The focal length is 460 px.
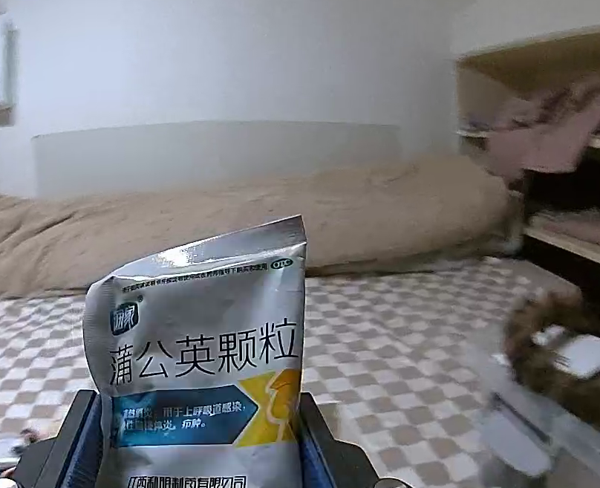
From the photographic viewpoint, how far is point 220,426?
0.10 metres

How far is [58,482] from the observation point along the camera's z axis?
68 millimetres

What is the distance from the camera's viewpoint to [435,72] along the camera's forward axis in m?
1.46

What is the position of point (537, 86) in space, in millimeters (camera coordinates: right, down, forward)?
(827, -534, 1347)

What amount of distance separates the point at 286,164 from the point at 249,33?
42.7 cm

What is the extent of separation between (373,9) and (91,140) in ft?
3.28

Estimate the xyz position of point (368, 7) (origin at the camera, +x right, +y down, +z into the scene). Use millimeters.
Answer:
(261, -774, 1365)

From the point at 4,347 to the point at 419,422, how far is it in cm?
73.1

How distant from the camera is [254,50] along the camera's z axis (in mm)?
1320

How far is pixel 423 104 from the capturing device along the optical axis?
1.47 metres

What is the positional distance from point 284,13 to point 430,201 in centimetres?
71.9

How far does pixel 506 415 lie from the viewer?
0.31m

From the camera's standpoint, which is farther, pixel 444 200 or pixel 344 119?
pixel 344 119

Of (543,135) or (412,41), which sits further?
(412,41)

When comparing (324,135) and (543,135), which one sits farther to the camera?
(324,135)

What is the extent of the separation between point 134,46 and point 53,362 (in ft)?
3.21

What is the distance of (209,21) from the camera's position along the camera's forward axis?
1.27 metres

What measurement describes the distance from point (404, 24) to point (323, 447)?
5.151ft

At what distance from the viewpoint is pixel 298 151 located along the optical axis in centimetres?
140.4

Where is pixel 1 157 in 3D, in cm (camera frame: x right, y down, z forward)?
(-90.6, -29.6, 119.3)

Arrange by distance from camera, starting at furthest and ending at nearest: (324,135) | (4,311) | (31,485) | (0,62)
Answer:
(324,135)
(0,62)
(4,311)
(31,485)

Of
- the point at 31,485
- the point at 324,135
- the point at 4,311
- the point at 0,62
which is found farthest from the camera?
the point at 324,135

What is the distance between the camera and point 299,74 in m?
1.36
